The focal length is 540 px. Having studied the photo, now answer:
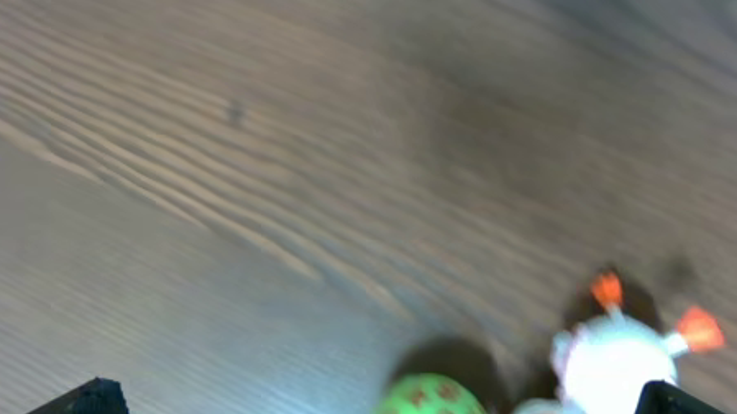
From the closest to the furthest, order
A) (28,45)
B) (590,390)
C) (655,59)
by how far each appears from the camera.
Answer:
(590,390)
(655,59)
(28,45)

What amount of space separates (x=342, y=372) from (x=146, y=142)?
19.0 cm

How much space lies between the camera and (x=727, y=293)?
0.30 m

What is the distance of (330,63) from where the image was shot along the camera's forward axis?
13.34 inches

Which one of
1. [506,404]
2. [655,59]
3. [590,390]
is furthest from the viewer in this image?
[655,59]

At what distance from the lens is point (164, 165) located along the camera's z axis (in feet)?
1.11

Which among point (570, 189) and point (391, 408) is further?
point (570, 189)

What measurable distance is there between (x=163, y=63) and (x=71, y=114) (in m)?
0.07

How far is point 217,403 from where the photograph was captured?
31.2 cm

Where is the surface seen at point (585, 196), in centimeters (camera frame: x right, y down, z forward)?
(12.7, -0.6, 31.2)

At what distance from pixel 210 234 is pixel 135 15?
0.16 meters

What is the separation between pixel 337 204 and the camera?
12.77 inches

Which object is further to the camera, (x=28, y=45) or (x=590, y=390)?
(x=28, y=45)

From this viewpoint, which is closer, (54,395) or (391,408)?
(391,408)

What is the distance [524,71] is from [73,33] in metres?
0.30

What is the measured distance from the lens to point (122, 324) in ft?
1.06

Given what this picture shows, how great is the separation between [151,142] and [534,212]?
0.793 ft

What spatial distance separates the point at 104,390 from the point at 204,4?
0.32 meters

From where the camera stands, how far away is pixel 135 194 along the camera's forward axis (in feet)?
1.11

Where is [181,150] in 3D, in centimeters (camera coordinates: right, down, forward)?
(-11.9, -3.6, 33.9)

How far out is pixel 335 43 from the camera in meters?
0.34

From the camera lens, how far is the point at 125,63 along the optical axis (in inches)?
13.85

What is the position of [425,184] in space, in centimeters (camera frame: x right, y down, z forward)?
(3.4, -1.3, 32.1)
